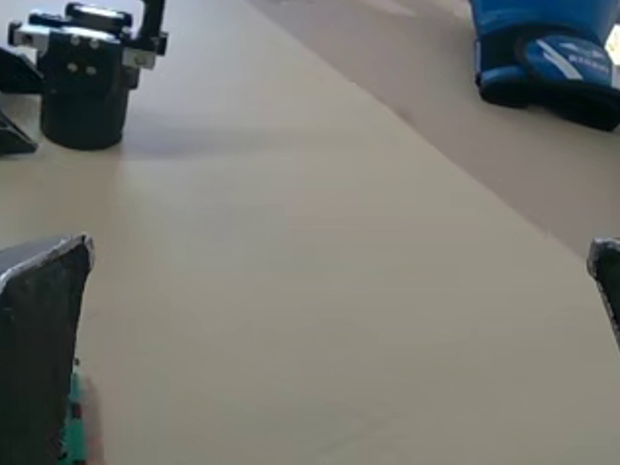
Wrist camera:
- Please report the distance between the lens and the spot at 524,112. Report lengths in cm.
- 64.2 cm
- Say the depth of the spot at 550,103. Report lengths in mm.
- 650 mm
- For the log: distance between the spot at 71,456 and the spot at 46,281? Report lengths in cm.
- 17.9 cm
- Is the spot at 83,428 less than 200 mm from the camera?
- Nope
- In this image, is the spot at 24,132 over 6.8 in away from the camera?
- Yep
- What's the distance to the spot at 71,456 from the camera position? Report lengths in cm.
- 24.9 cm
